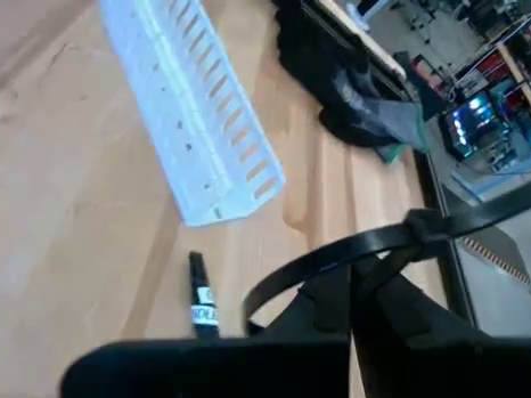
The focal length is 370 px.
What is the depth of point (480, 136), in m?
3.72
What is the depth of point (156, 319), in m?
0.19
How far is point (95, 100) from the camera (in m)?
0.23
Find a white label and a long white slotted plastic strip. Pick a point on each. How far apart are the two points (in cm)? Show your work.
White label: pixel (203, 313), depth ≈ 20.5 cm
Long white slotted plastic strip: pixel (221, 165), depth ≈ 20.9 cm
Difference in the image plane ≈ 8.3 cm
Depth difference = 20.9 − 20.5 = 0.4 cm
Total distance = √(difference in the image plane² + depth difference²) = √(8.3² + 0.4²) = 8.3 cm
